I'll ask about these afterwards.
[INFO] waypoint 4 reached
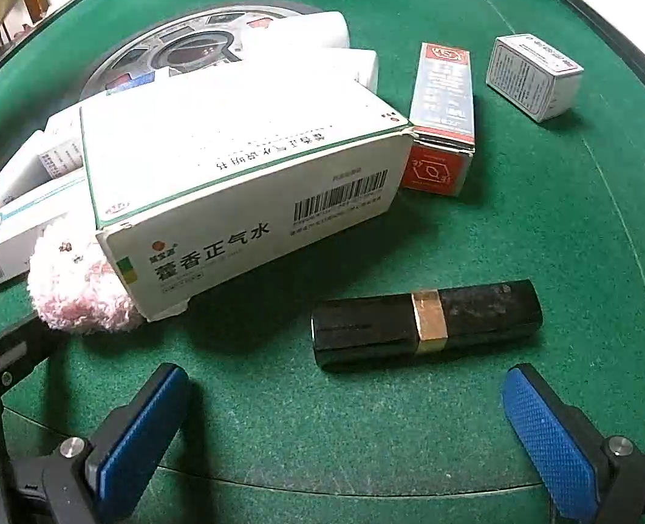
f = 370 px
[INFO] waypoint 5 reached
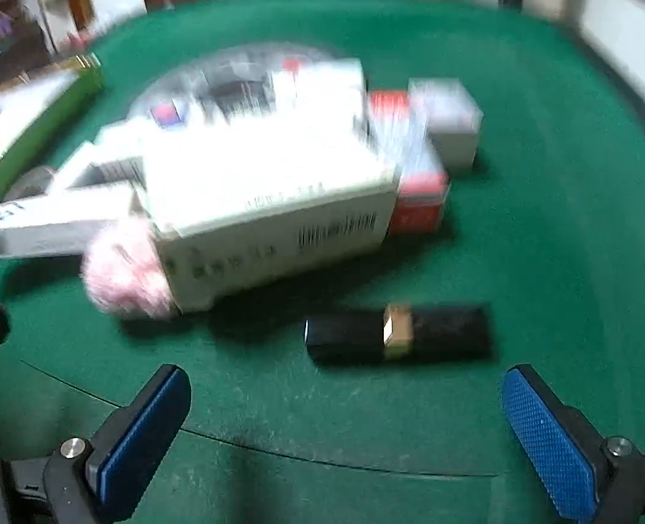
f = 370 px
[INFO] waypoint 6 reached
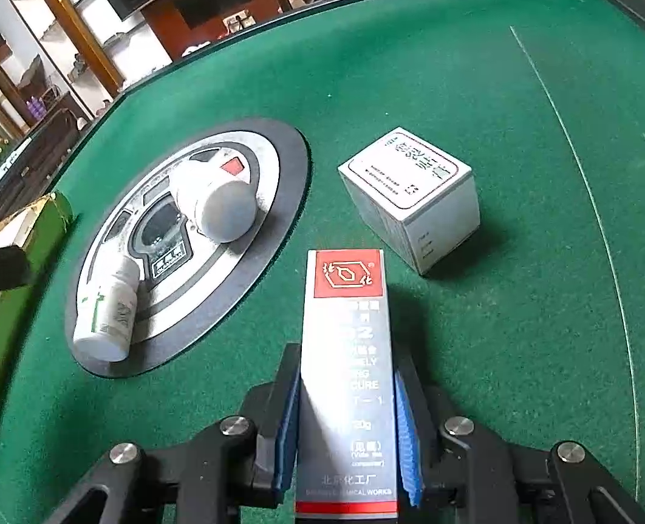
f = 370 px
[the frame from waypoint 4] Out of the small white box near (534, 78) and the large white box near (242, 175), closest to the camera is the large white box.
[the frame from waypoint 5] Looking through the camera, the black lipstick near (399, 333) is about 138 millimetres away.
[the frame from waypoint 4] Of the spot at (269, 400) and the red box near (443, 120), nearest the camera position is the spot at (269, 400).
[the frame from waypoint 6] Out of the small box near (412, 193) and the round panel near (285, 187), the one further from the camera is the round panel.
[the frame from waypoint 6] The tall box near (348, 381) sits 106 millimetres from the camera.
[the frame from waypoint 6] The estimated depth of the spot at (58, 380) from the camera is 211 millimetres.
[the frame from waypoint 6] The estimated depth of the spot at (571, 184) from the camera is 148 millimetres.
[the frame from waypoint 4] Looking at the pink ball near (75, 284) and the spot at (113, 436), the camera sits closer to the spot at (113, 436).
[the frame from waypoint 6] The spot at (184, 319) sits 191 millimetres from the camera.
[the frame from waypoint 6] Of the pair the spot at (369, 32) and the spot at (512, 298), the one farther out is the spot at (369, 32).
